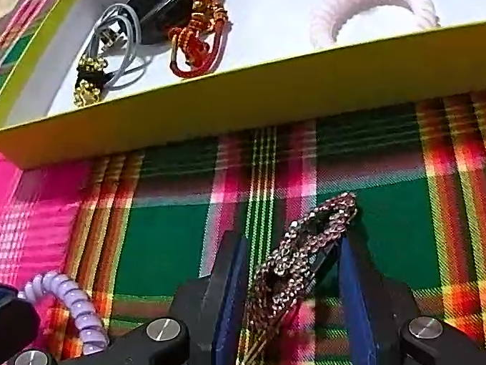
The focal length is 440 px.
### Quick check: is the rhinestone clip more than 4 cm wide? True or false?
False

### Is the yellow box @ (293, 91) down or up from the rhinestone clip as it appears in the image?
Up

